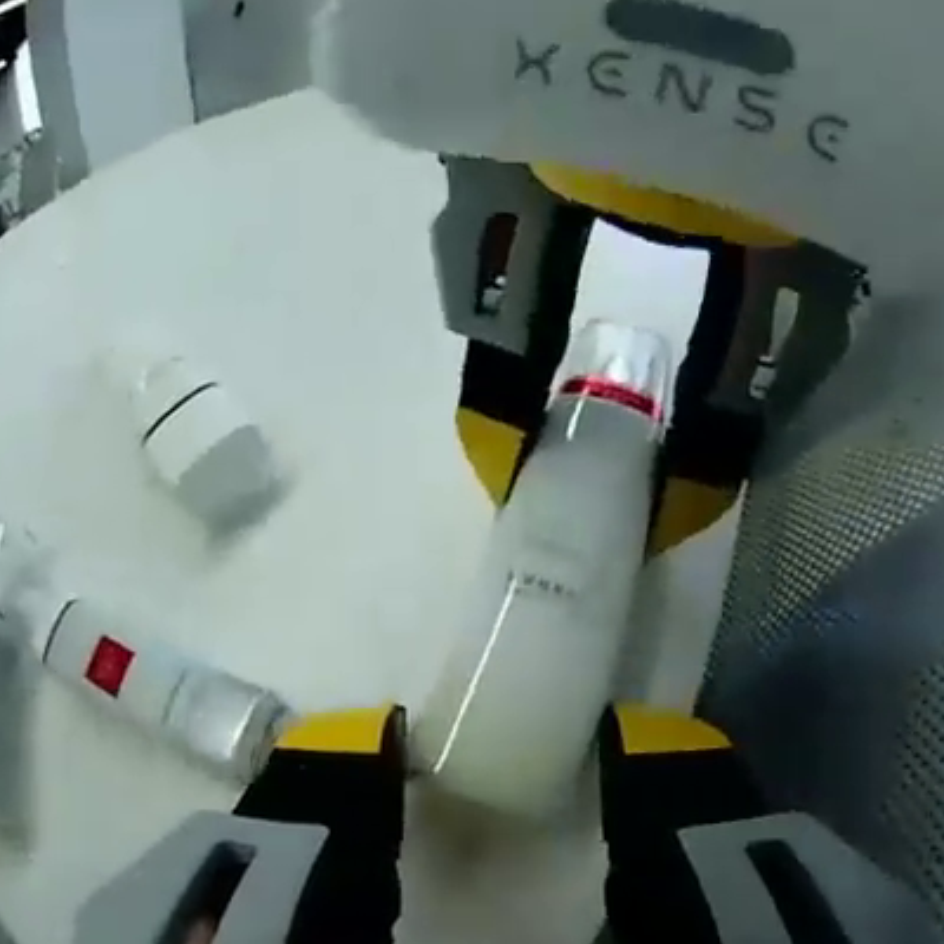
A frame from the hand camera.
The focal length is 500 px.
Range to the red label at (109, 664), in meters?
0.098
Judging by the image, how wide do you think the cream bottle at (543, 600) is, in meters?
0.038
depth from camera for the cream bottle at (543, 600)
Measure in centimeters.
11.1
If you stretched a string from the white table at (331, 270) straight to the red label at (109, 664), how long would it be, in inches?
9.9
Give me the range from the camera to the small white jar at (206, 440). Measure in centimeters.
14.7
